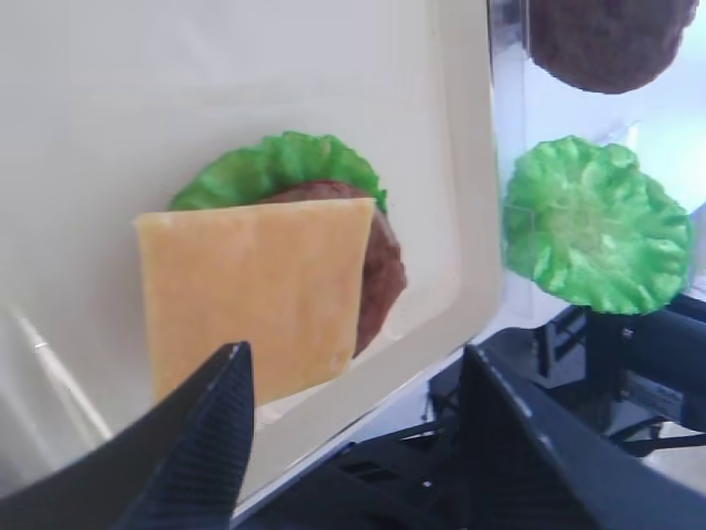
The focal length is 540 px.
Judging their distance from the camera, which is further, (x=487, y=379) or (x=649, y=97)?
(x=649, y=97)

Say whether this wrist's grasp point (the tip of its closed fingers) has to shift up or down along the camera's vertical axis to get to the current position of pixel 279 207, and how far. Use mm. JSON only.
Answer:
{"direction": "up", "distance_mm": 40}

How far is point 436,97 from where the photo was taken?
0.953ft

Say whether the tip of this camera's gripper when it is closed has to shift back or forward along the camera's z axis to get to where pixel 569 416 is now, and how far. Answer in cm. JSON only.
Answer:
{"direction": "back", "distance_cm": 3.3}

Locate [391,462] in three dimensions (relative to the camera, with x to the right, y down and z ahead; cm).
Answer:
(3.7, 22.1, 54.7)

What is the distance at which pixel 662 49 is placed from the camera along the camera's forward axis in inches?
9.98

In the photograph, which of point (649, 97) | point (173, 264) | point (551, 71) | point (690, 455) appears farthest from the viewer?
point (690, 455)

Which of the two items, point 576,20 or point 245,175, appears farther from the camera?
point 576,20

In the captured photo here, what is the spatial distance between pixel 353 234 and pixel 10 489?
16.8 centimetres

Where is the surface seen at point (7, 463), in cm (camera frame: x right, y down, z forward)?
(-13.5, 8.6, 21.1)

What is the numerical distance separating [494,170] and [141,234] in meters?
0.199

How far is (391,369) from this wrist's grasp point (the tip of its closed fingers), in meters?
0.198

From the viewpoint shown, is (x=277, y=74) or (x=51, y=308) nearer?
(x=51, y=308)

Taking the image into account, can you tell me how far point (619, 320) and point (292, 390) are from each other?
14.50 inches

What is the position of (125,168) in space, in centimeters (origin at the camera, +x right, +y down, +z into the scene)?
(-8.7, -2.8, 20.6)

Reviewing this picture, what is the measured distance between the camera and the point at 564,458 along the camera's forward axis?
0.245 feet

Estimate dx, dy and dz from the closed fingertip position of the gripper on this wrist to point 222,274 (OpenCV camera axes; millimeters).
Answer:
(-45, -17, 61)

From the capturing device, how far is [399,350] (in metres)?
0.322

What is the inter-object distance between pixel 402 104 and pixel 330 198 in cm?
9.5

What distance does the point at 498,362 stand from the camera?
4.21 inches

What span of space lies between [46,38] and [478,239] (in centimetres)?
24.0

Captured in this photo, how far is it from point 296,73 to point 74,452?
0.183 m

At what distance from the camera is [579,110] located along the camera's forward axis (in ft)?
1.252

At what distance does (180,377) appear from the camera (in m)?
0.188

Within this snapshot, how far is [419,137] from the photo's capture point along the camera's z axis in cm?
29.2

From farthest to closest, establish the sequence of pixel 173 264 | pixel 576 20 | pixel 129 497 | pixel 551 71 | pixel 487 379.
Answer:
pixel 551 71
pixel 576 20
pixel 173 264
pixel 487 379
pixel 129 497

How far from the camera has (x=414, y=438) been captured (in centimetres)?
56.8
